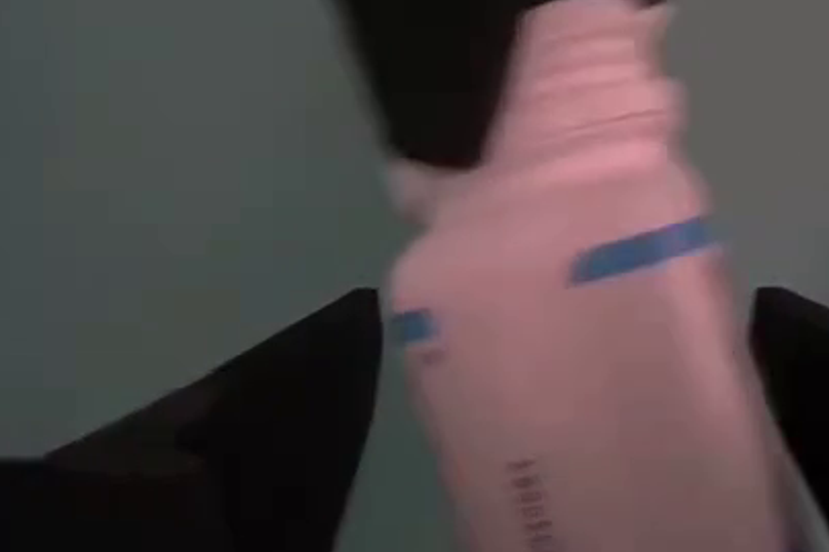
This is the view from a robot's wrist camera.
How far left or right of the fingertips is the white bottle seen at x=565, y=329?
0.5 centimetres to the left.
